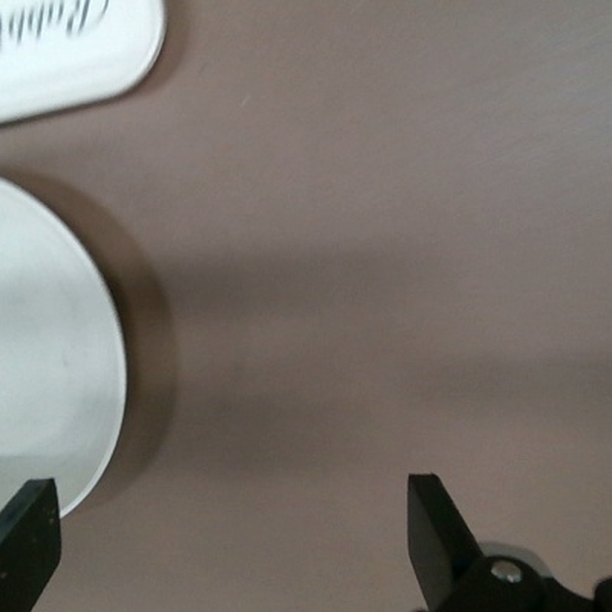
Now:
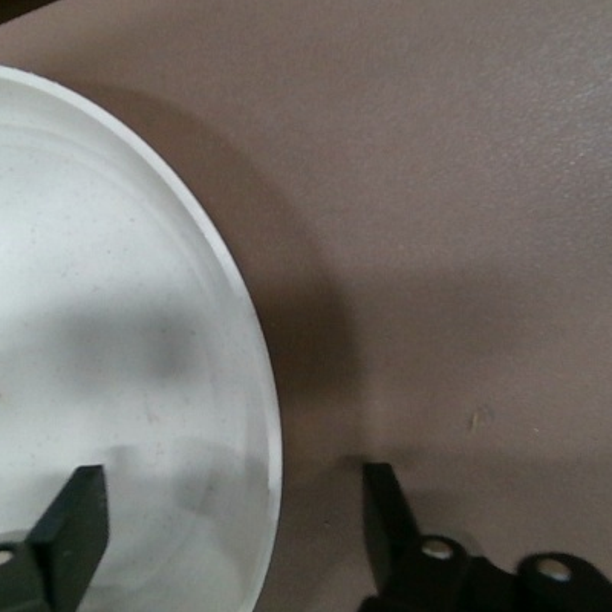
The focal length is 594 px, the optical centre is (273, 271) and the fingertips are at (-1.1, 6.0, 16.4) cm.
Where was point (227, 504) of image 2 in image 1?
[104, 409]
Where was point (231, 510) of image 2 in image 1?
[106, 412]
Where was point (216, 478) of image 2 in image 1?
[100, 396]
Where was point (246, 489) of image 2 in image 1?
[113, 402]
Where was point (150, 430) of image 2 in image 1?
[65, 371]
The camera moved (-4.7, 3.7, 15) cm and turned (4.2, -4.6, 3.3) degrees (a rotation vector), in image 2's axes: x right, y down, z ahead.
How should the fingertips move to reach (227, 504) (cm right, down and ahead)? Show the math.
Match in image 1: (104, 409)
Lens distortion: small
With the camera's turn undone = (104, 409) rotated by (-4.2, 4.6, -3.3) degrees = (161, 461)
Parallax in x = 161 - 227 = -66 px
Pixels from centre = 161 - 273 = -112 px
Depth = (focal length * move right - pixels from centre * move ahead) / parallax = (594 * (-4.7) - (-112) * 15) / (-66) = (-2791.8 - (-1680)) / (-66) = -1111.8 / (-66) = 16.8 cm
Right of the camera = (x - centre x) * depth / focal length = (227 - 273) * 16.8 / 594 = -1.3 cm
Down from the camera = (y - centre y) * depth / focal length = (504 - 271) * 16.8 / 594 = 6.6 cm
Offset = (right, down, depth) - fingertips = (-1.3, 6.6, 16.8) - (-1.1, 6.0, 16.4) = (-0.2, 0.6, 0.4) cm
Would the fingertips close on that exact spot? yes
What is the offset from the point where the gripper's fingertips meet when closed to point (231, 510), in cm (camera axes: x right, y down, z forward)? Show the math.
Match in image 1: (106, 412)
Lens distortion: small
With the camera's turn undone = (106, 412) rotated by (-4.2, 4.6, -3.3) degrees = (163, 464)
Parallax in x = 163 - 231 = -68 px
Pixels from centre = 163 - 273 = -110 px
Depth = (focal length * move right - pixels from centre * move ahead) / parallax = (594 * (-4.7) - (-110) * 15) / (-68) = (-2791.8 - (-1650)) / (-68) = -1141.8 / (-68) = 16.8 cm
Right of the camera = (x - centre x) * depth / focal length = (231 - 273) * 16.8 / 594 = -1.2 cm
Down from the camera = (y - centre y) * depth / focal length = (510 - 271) * 16.8 / 594 = 6.8 cm
Offset = (right, down, depth) - fingertips = (-1.2, 6.8, 16.8) - (-1.1, 6.0, 16.4) = (-0.1, 0.8, 0.4) cm
Would the fingertips close on that exact spot? yes
